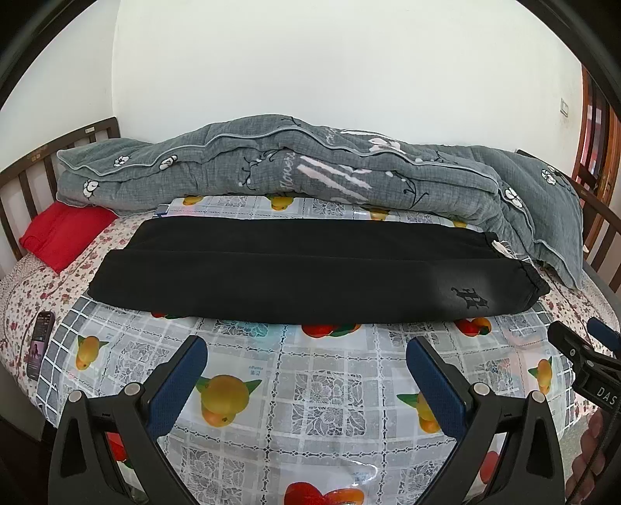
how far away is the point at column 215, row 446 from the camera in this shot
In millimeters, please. roughly 184 millimeters
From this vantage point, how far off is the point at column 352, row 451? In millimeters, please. roughly 189 millimeters
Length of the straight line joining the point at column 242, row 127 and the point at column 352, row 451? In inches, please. roughly 28.0 inches
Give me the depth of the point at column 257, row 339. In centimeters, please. roughly 29.3 centimeters
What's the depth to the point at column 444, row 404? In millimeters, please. roughly 68 millimeters
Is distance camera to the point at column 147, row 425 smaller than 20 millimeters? no
